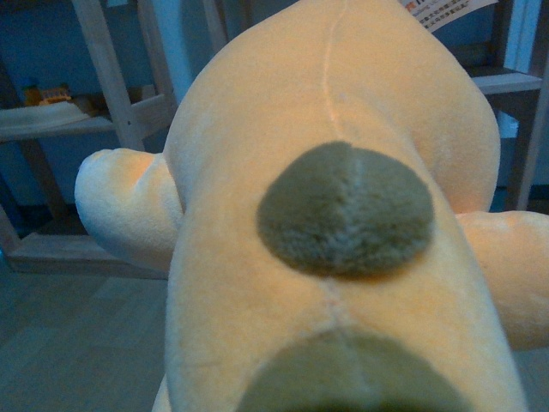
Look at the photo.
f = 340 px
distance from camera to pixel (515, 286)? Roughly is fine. 3 inches
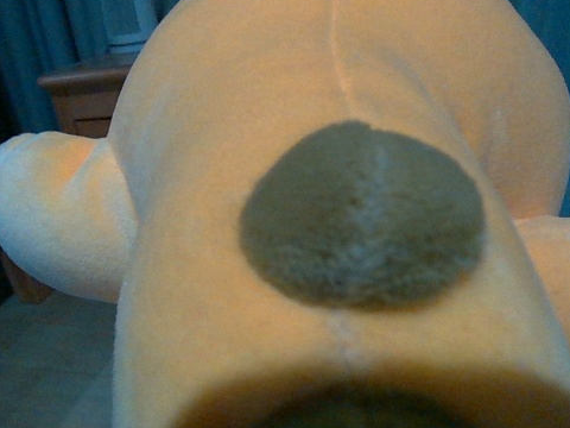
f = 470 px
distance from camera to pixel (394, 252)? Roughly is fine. 3 inches
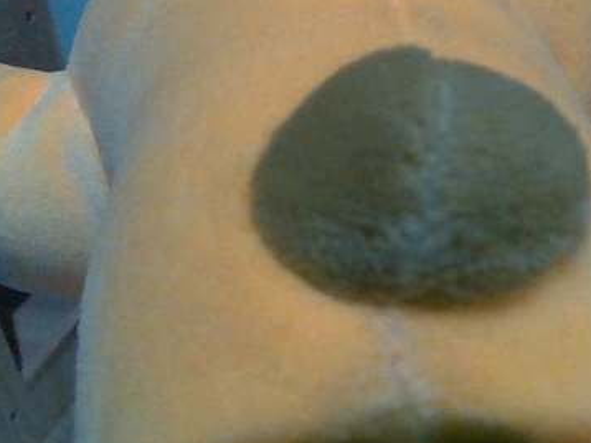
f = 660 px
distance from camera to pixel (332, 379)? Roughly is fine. 3 inches
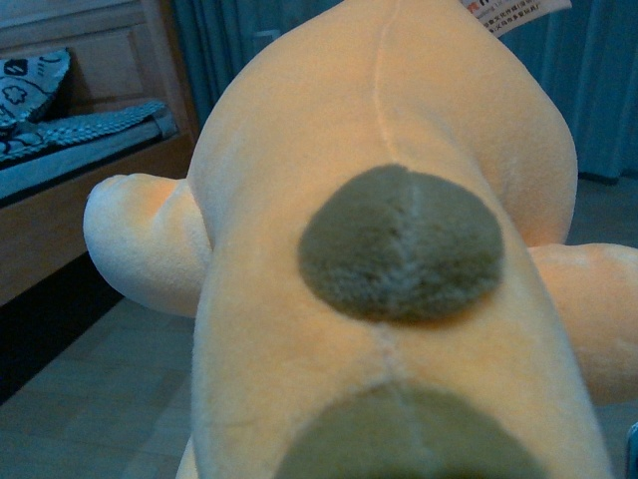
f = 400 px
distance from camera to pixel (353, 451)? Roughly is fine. 2 inches
